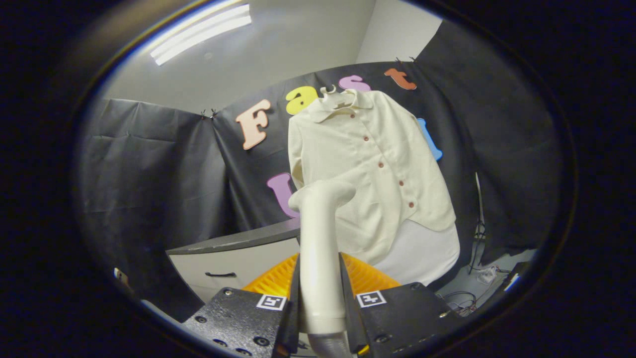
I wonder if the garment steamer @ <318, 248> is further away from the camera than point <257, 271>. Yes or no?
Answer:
no
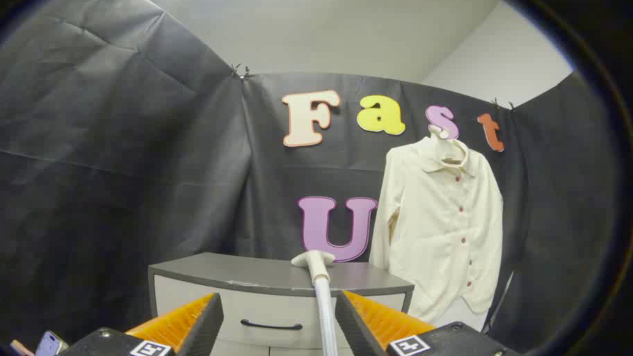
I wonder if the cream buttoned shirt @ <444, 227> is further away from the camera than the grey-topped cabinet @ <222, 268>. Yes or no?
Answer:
yes
